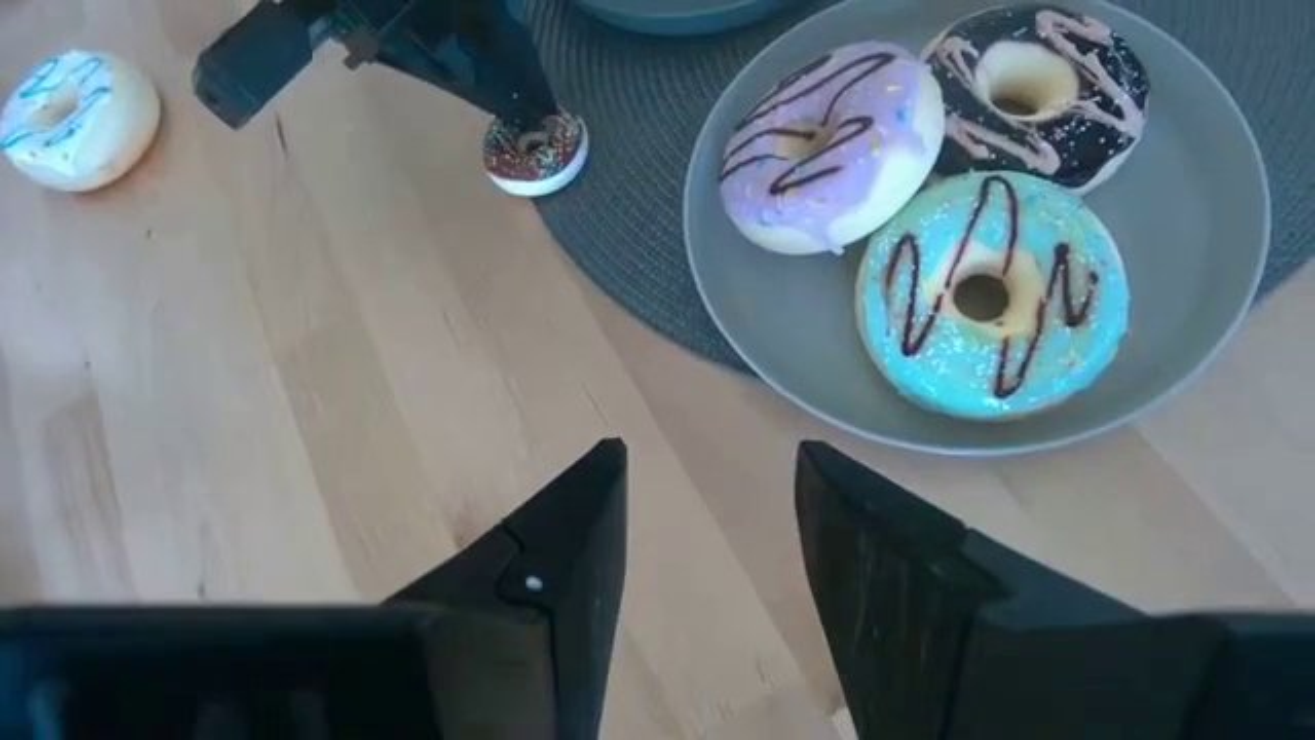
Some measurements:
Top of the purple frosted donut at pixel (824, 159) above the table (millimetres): 59
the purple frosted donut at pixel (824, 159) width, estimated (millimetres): 80
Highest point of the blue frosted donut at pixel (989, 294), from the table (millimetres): 43
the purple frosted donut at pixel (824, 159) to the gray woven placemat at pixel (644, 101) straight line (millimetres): 122
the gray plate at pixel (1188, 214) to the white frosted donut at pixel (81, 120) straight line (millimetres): 520
